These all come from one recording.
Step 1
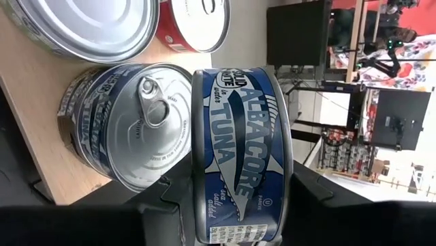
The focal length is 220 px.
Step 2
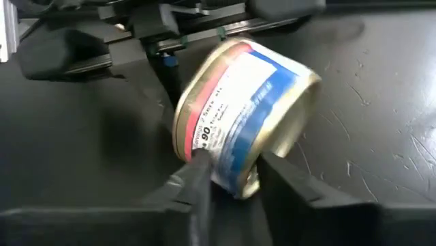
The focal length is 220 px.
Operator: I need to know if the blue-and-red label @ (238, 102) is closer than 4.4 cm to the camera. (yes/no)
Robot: no
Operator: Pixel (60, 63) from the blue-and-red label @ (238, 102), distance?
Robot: Looks like 11.2 cm.
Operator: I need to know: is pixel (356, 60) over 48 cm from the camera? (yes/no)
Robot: no
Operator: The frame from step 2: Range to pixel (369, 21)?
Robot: Close to 30.5 cm.
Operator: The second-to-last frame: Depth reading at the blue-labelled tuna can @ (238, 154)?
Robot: Looks like 7.7 cm.
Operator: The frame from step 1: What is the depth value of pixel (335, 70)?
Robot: Approximately 257.5 cm.
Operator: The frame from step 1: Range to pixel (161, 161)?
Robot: Pixel (161, 161) sits about 14.8 cm away.
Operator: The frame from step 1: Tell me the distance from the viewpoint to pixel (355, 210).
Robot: Depth: 4.6 cm.
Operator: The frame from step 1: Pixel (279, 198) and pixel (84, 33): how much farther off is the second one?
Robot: Around 4.6 cm deeper.
